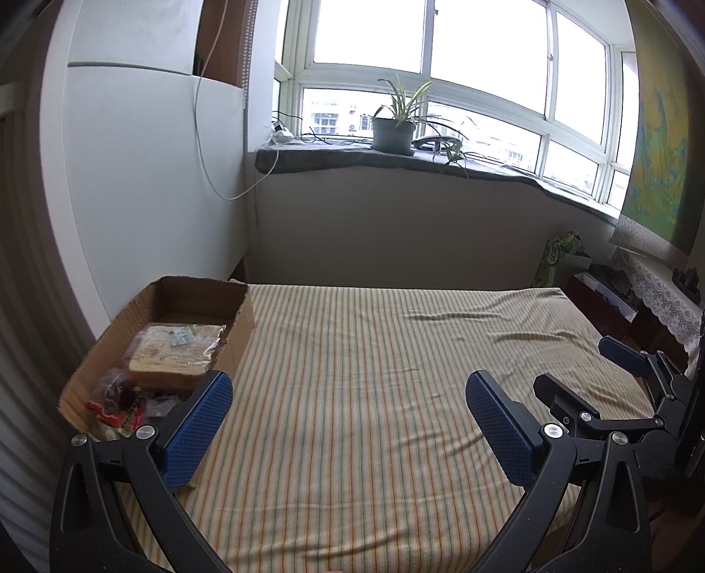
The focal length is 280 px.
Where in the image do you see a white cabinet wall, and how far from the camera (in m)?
(147, 194), 0.315 m

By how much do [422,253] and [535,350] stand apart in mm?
562

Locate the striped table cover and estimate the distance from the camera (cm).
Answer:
[378, 375], 31.6 cm

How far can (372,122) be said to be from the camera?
77.2 cm

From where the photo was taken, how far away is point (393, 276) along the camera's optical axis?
3.018 ft

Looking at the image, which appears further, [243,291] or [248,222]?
[248,222]

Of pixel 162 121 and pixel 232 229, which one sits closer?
pixel 162 121

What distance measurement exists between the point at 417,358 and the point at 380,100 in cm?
143.6

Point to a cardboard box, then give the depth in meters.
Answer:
(240, 320), 0.297 meters

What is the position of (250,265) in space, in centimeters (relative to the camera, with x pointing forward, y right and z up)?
(89.9, -34.8, 7.1)

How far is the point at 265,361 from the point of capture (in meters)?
0.319

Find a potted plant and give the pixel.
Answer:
(393, 126)

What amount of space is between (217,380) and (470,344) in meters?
0.358

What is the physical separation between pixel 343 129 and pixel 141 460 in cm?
157.9

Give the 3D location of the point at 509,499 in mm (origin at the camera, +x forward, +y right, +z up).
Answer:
(175, 153, -204)

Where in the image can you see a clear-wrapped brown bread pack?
(174, 354)

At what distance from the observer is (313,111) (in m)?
1.291

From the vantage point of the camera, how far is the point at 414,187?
773 mm

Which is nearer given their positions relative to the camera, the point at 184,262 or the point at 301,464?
the point at 301,464

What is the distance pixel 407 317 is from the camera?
1.352ft

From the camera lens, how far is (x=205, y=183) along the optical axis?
50.8cm

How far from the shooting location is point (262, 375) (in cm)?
29.9
